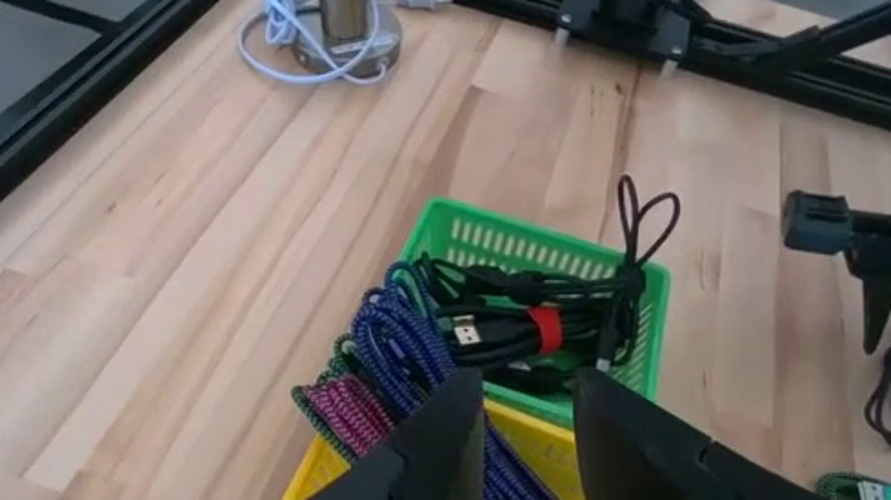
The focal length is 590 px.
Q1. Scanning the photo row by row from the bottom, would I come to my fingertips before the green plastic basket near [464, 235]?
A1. Yes.

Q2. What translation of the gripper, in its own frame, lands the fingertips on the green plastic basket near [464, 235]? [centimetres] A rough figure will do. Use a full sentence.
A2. Move the gripper 2 centimeters to the left, 4 centimeters down and 26 centimeters forward.

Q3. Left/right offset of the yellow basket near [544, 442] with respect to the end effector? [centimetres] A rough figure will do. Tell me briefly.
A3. I'd say 2 centimeters to the right.

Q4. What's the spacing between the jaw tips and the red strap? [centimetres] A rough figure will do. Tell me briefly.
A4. Distance is 23 centimeters.

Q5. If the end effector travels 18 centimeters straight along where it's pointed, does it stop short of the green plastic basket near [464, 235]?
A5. yes

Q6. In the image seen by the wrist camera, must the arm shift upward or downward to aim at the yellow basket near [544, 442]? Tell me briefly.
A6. Should be down.

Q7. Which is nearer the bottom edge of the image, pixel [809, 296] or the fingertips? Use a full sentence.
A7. The fingertips are closer to the bottom edge than pixel [809, 296].

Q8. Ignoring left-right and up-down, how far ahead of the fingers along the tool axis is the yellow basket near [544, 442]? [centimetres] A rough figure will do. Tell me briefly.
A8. Still 15 centimeters.

